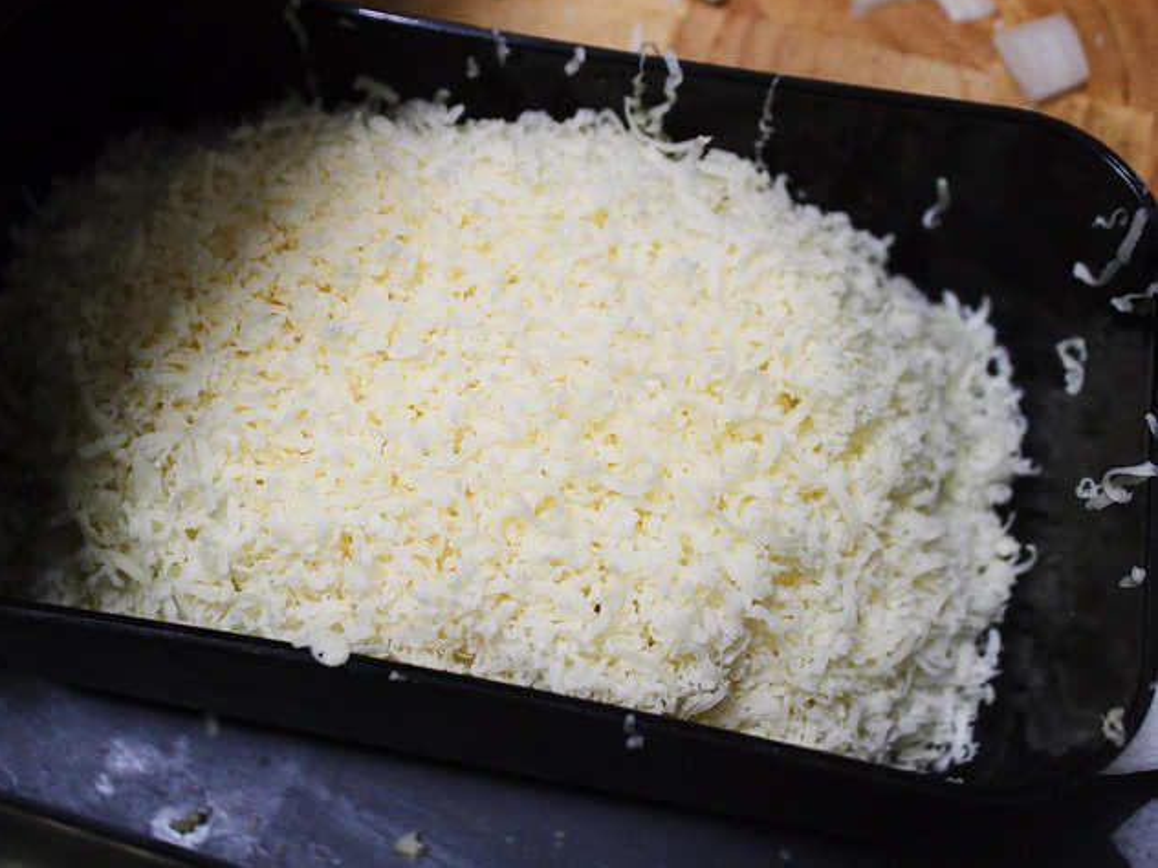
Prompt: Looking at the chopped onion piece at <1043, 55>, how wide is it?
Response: 0.017 m

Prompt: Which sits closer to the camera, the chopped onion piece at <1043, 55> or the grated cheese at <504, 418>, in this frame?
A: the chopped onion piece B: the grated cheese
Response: B

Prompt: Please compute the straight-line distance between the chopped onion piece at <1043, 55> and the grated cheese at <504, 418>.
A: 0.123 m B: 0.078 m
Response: A

